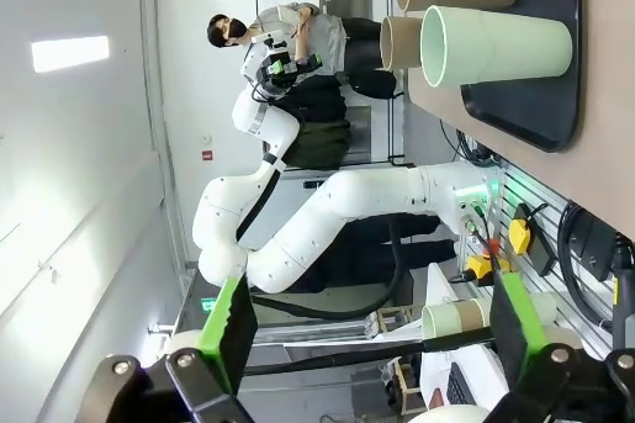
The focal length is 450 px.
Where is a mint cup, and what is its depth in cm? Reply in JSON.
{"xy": [495, 45], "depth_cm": 43.4}
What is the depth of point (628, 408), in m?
0.075
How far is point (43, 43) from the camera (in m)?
2.345
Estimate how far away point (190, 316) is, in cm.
448.2
